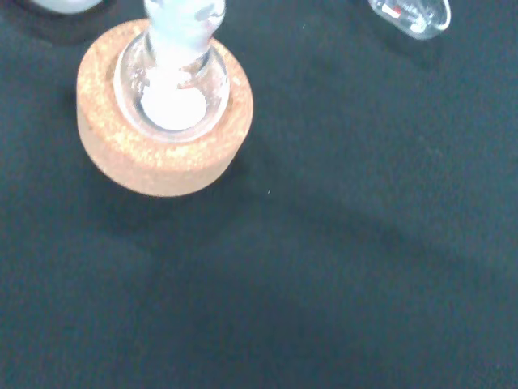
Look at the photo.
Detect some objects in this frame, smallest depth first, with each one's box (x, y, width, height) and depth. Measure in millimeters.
- clear glass vial: [114, 0, 116, 142]; 207 mm
- round cork ring: [77, 19, 176, 178]; 207 mm
- white round object: [141, 72, 66, 59]; 214 mm

